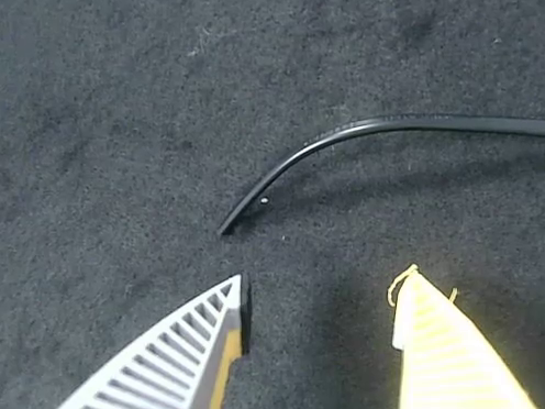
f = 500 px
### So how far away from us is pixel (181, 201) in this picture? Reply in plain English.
From the viewpoint of this photo, pixel (181, 201) is 16.6cm away.

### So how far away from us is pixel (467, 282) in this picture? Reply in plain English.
From the viewpoint of this photo, pixel (467, 282) is 14.2cm away.

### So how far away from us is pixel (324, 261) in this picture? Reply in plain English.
From the viewpoint of this photo, pixel (324, 261) is 15.1cm away.

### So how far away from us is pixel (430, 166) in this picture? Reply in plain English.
From the viewpoint of this photo, pixel (430, 166) is 15.2cm away.

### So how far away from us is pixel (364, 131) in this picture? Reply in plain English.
From the viewpoint of this photo, pixel (364, 131) is 15.3cm away.

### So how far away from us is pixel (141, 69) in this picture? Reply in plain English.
From the viewpoint of this photo, pixel (141, 69) is 18.2cm away.

